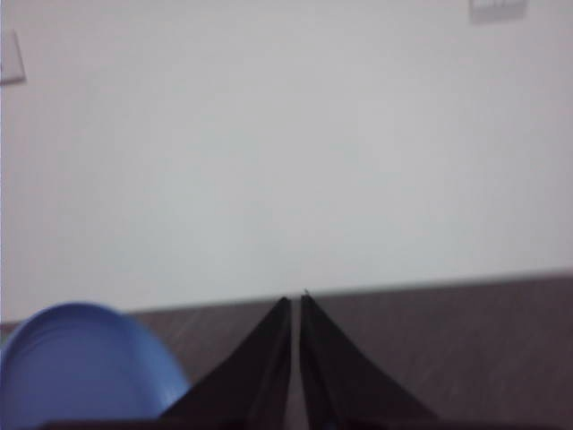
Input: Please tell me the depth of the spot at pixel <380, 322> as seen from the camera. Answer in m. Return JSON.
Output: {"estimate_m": 0.640}
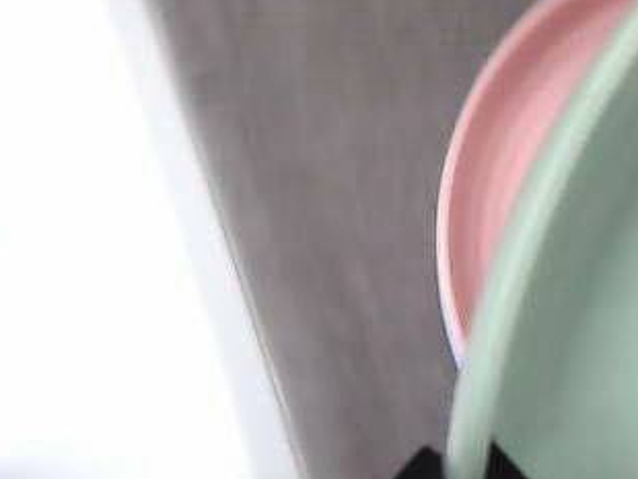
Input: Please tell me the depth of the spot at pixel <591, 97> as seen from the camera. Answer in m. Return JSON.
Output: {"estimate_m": 0.095}
